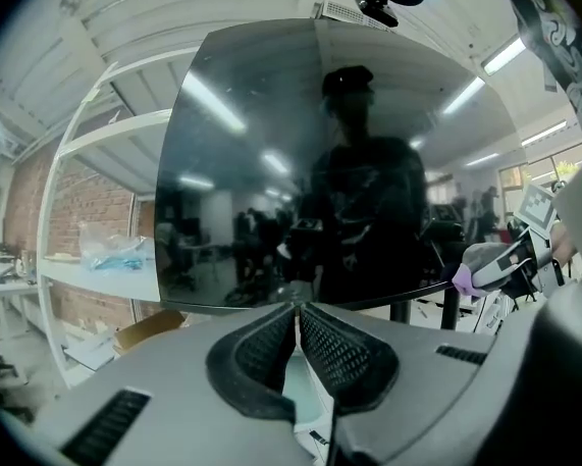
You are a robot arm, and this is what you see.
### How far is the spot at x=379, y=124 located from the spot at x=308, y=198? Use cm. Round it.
17 centimetres

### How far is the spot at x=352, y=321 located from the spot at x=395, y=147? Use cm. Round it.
24 centimetres

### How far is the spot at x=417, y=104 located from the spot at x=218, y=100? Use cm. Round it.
36 centimetres

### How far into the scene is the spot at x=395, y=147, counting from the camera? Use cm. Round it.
18 centimetres

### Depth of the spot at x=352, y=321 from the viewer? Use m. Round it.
0.07 metres

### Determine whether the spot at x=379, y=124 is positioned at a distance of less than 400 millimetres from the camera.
Yep

